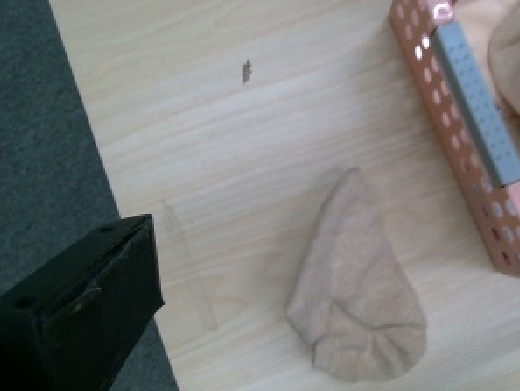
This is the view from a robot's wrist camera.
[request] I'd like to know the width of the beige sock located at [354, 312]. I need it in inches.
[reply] About 3.0 inches, judging by the image.
